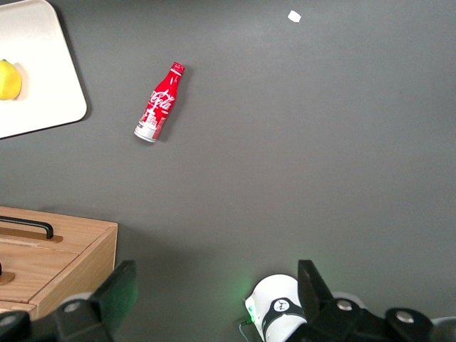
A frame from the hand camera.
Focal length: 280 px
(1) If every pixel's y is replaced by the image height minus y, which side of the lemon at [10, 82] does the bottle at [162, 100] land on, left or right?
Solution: Right.
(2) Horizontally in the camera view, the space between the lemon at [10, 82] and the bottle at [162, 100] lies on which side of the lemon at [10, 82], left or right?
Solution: Right.
